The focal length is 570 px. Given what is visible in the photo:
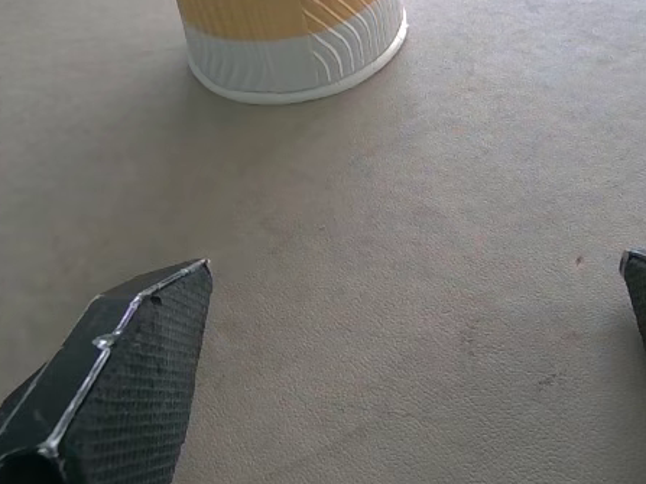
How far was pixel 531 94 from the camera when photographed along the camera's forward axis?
0.142 meters

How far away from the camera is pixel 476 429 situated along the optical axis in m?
0.090

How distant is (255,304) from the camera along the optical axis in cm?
11.4

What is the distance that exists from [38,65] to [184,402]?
143 millimetres

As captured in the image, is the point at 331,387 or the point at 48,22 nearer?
the point at 331,387

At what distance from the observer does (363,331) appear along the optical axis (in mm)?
104

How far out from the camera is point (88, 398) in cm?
6.4

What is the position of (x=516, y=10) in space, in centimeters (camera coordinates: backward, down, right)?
(-16.9, -7.2, 6.0)

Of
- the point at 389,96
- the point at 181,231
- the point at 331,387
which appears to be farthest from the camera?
the point at 389,96

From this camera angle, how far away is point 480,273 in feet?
0.355

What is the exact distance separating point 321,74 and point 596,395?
0.343 ft

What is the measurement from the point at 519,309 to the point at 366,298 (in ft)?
0.093

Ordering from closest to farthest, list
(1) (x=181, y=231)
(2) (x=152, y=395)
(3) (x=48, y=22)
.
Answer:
(2) (x=152, y=395) → (1) (x=181, y=231) → (3) (x=48, y=22)

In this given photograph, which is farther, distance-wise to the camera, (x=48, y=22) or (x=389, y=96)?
(x=48, y=22)

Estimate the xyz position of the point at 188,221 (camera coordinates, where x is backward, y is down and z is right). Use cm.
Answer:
(-12.9, -0.5, -3.0)

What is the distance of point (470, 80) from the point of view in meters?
0.150

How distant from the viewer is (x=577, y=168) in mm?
121

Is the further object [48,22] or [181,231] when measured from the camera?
[48,22]

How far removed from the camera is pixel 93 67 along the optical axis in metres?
0.183

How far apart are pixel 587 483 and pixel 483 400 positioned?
0.019 meters

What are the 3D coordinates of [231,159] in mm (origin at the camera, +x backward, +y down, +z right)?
(-142, -20, -22)

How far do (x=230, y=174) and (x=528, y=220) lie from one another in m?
0.070
